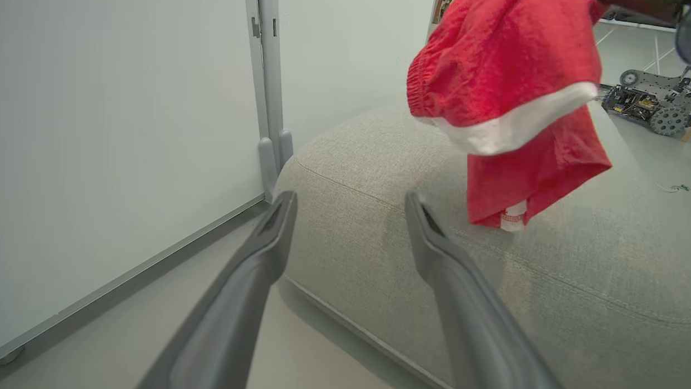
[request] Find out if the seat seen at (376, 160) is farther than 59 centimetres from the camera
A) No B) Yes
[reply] A
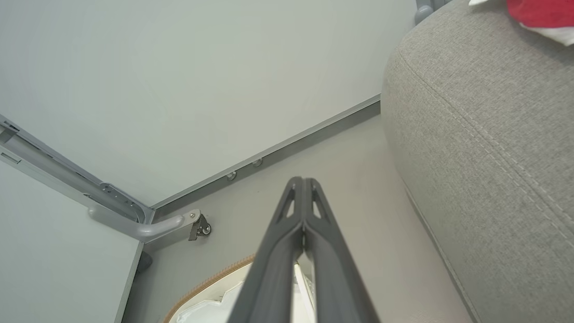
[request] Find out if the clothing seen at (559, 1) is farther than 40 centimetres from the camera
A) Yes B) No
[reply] B
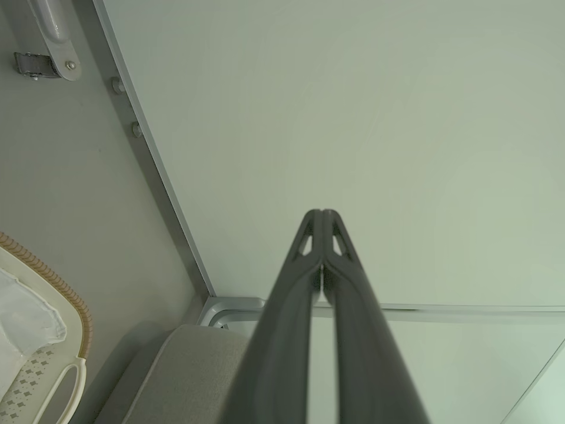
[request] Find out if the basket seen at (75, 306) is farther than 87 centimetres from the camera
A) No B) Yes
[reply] A
